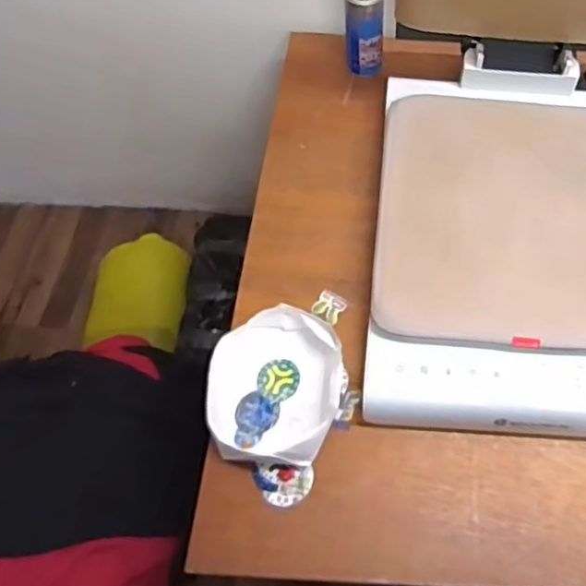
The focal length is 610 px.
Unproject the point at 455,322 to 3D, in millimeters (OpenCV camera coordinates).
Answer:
(207, 37, 755)

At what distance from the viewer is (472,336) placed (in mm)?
750

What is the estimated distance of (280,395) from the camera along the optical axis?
2.747ft

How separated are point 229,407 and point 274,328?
116 mm

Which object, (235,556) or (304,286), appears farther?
(304,286)

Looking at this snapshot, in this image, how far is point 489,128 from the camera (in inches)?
32.55

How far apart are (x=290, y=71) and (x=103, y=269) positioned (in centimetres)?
80.2

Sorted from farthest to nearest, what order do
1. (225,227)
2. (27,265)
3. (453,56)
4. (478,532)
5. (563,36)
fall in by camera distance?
(27,265), (225,227), (453,56), (563,36), (478,532)

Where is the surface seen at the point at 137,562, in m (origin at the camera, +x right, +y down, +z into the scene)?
(-0.209, 0.374, 0.968)

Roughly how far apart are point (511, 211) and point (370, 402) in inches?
12.50

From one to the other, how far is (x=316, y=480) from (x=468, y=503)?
0.632 ft

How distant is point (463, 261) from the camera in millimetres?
782

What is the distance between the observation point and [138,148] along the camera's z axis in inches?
76.09

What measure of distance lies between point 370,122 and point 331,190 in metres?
0.159

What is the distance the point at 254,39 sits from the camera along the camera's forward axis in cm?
182.1

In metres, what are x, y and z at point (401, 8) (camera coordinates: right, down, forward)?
(0.163, -0.431, 0.864)

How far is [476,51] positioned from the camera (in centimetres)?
88.9

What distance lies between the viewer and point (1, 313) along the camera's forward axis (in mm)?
1863

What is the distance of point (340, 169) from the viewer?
974 mm

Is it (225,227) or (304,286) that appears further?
(225,227)

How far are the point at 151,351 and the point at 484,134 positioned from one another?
720mm

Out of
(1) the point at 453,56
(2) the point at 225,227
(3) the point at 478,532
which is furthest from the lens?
(2) the point at 225,227

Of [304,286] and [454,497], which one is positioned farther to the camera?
[304,286]
